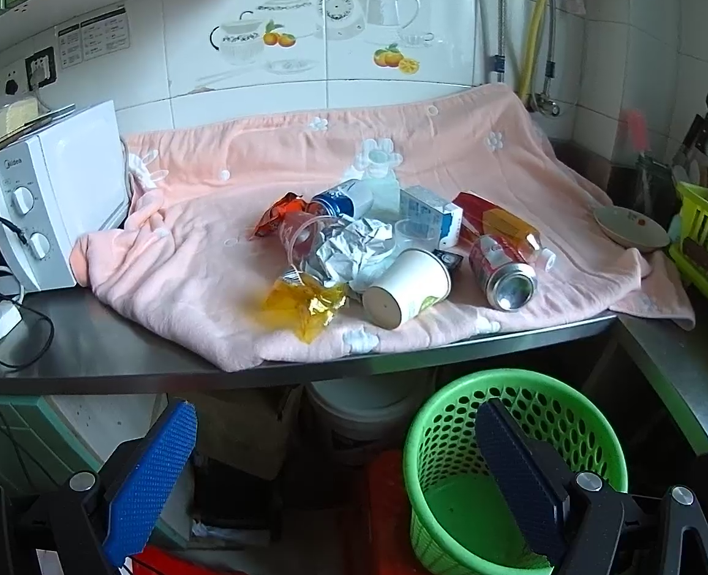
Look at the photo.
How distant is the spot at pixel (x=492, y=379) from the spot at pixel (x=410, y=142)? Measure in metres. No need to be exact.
Close to 0.52 metres.
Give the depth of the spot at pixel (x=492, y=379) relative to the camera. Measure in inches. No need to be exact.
That's 17 inches.
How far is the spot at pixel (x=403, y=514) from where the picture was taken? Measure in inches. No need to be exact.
Roughly 20 inches.
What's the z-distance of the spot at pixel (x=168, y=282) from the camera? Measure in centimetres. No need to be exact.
45 centimetres from the camera.
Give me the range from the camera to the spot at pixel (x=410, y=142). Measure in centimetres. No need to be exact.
It's about 74 centimetres away.
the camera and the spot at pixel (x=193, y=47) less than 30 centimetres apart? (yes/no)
no
